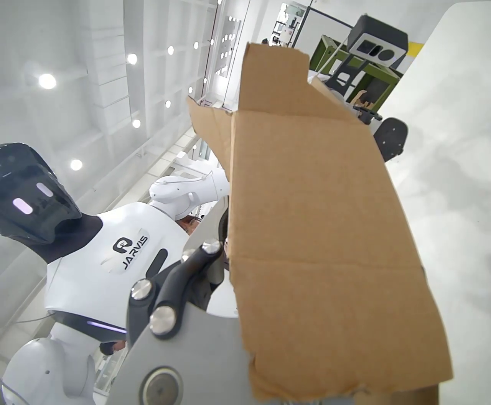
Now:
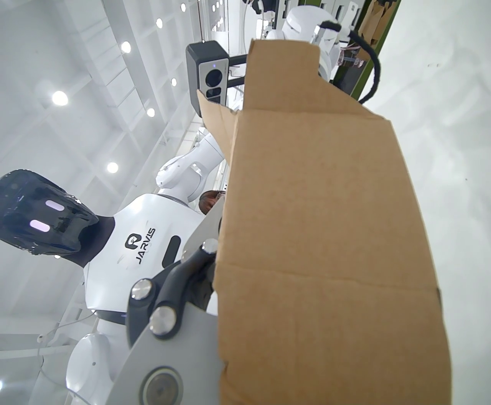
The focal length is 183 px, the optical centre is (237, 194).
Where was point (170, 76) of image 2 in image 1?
[166, 97]
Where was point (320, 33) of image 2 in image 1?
hidden
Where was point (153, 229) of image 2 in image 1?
[145, 237]
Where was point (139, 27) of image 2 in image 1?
[150, 46]
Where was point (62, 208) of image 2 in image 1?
[51, 194]
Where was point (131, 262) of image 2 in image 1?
[116, 266]
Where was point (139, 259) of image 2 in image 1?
[126, 264]
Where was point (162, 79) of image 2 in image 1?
[158, 97]
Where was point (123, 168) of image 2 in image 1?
[87, 169]
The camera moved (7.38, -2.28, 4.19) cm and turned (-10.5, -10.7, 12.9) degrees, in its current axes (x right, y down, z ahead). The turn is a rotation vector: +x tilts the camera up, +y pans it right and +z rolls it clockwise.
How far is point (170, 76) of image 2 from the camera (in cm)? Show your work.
Match in image 1: (166, 97)
Lens distortion: small
Without the rotation = (166, 97) rotated by (10.5, 10.7, -12.9) degrees = (173, 74)
Shift in x = 173 - 170 = 3 px, too small to triangulate
Depth by eye ≈ 533.2 cm
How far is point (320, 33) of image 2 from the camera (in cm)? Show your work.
Match in image 1: hidden, so can't triangulate
Depth by eye ≈ 17.5 cm
